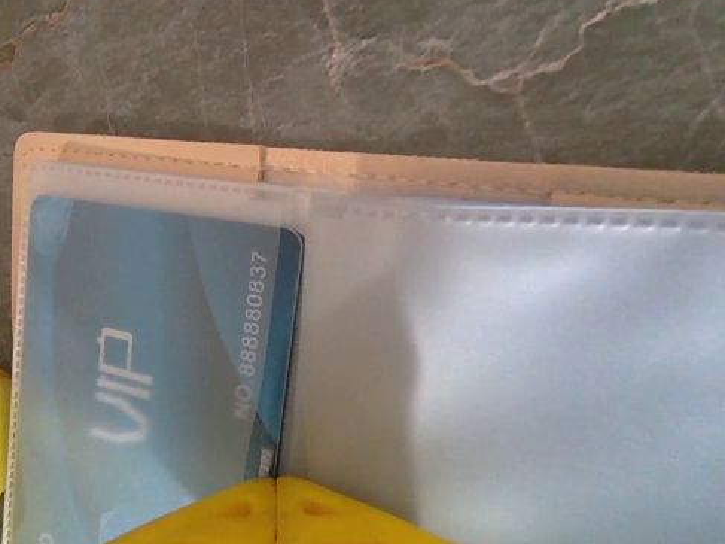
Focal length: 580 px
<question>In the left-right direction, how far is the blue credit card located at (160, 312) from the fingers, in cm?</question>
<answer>Left by 2.1cm.</answer>
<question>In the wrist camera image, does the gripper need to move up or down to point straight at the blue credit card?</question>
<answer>Up.</answer>
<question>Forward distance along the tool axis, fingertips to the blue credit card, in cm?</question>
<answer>About 1.8cm.</answer>
